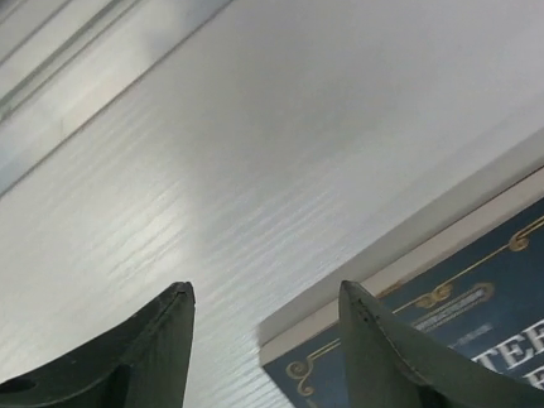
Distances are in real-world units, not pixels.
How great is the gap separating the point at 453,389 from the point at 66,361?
65mm

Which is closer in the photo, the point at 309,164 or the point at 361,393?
the point at 361,393

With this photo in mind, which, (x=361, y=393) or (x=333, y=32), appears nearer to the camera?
(x=361, y=393)

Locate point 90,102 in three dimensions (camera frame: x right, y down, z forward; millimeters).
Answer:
(-72, -40, 195)

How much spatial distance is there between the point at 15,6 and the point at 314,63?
0.118 m

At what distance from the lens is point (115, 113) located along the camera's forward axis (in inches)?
7.44

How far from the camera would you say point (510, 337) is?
0.627 feet

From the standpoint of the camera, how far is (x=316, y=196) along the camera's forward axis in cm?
19.8

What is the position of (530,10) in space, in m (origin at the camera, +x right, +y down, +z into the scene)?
(0.094, -0.070, 0.183)

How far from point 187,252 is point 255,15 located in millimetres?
95

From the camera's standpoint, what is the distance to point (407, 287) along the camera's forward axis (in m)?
0.188

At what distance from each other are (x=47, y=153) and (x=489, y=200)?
0.586 ft

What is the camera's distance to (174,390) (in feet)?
0.394

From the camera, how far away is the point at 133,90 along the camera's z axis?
188mm

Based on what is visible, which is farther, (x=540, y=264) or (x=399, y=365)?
(x=540, y=264)

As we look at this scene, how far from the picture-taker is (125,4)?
0.621ft

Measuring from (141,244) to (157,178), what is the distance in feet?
0.093

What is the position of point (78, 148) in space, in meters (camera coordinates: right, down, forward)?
(-0.075, -0.022, 0.192)

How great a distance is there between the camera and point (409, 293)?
188 millimetres

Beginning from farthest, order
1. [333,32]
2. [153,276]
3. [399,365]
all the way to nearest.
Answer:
[153,276], [333,32], [399,365]

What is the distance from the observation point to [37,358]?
0.213m

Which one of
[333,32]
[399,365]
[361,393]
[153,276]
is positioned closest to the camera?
[399,365]

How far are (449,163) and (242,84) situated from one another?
0.282ft
